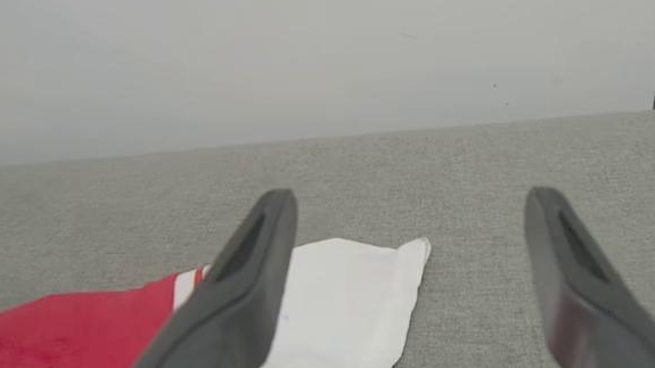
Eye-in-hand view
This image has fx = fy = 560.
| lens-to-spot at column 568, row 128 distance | 408mm |
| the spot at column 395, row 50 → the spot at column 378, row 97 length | 58mm |
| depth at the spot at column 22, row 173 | 514mm |
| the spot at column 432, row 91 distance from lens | 593mm |
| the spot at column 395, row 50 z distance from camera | 569mm |
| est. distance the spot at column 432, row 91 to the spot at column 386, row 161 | 210mm |
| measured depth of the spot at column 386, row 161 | 412mm |
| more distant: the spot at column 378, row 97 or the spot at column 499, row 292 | the spot at column 378, row 97 |
